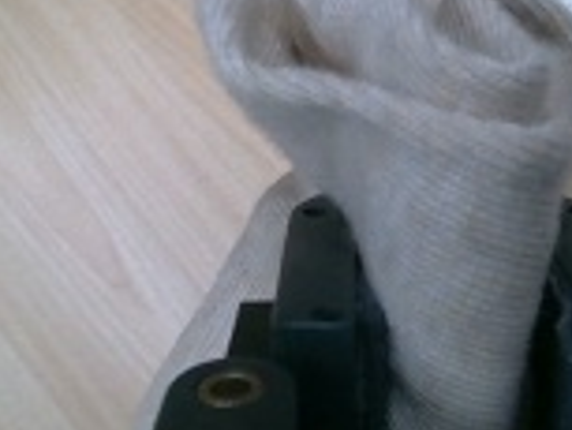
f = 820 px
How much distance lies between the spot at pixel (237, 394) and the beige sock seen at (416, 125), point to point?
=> About 3.0 cm
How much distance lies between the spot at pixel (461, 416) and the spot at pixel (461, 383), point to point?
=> About 0.4 cm
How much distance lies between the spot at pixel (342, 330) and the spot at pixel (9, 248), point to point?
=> About 20.2 cm
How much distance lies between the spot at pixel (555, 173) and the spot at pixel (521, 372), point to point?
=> About 2.1 cm
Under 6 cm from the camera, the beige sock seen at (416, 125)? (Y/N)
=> N
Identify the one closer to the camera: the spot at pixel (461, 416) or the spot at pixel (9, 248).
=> The spot at pixel (461, 416)
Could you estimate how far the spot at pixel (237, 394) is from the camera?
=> About 7.2 cm
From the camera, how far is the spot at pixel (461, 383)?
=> About 7.9 cm
